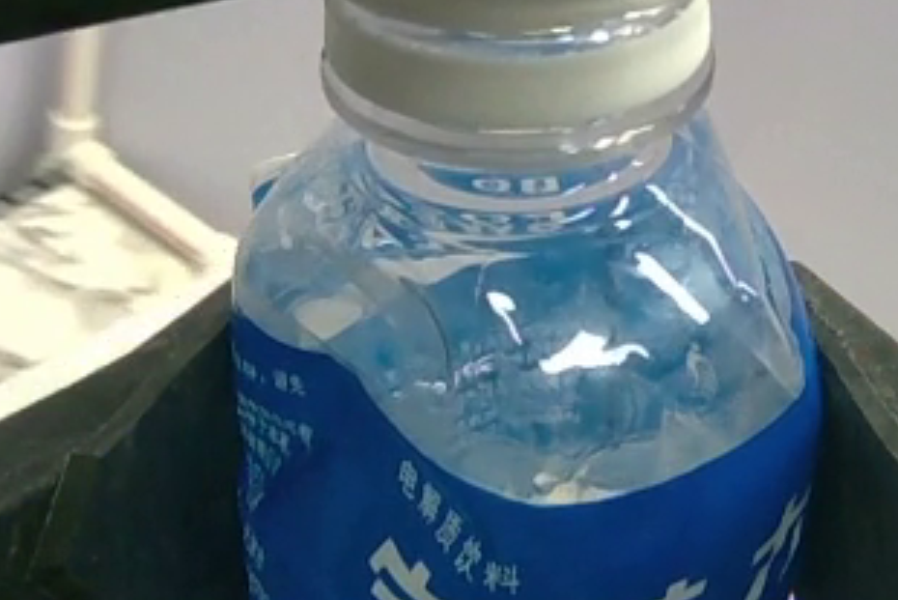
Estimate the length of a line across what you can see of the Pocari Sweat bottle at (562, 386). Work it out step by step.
True size ≈ 5.2 cm
Edge pixels: (240, 400), (816, 376)
Size in the image = √((816 − 240)² + (400 − 376)²) = 576 px
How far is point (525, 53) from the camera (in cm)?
9.1
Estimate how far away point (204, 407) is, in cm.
10.9
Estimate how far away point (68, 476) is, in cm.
8.3
